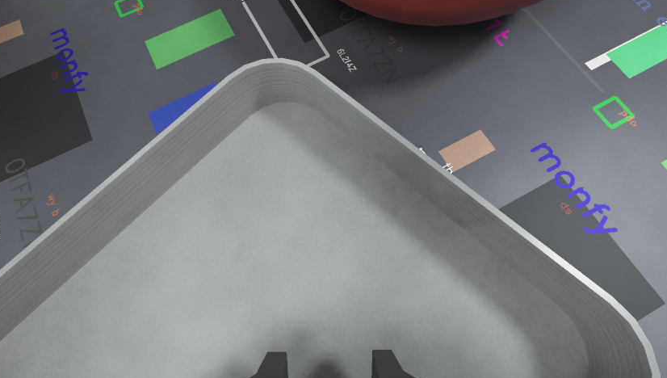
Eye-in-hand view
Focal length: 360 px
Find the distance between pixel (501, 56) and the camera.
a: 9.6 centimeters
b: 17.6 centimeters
b: 17.6 centimeters
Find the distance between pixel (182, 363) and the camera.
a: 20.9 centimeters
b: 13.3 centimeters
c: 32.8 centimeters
b: 13.3 centimeters
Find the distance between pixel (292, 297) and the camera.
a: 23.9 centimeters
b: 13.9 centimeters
b: 13.9 centimeters
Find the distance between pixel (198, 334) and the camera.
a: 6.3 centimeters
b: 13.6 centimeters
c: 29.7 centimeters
b: 13.6 centimeters
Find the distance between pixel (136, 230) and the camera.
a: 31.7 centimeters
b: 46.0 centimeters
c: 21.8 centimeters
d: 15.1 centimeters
d: 15.1 centimeters
